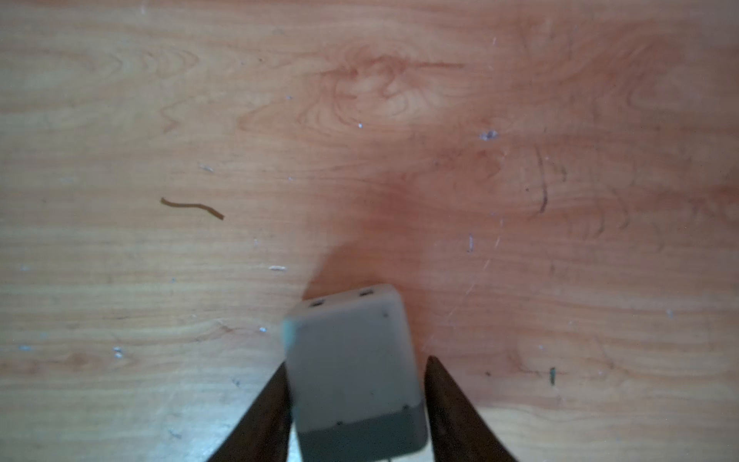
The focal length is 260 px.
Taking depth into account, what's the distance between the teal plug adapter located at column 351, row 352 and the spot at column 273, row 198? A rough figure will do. 64 mm
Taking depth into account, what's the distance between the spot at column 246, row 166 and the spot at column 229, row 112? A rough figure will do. 23 mm
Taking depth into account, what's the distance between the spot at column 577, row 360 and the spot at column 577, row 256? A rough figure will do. 39 mm
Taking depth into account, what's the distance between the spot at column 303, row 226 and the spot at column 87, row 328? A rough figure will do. 94 mm
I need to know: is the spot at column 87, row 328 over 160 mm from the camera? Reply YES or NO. NO
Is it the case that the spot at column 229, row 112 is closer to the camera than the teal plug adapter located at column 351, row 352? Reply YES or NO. NO
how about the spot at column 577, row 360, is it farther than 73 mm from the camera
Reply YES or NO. YES
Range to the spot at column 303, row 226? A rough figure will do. 106 mm
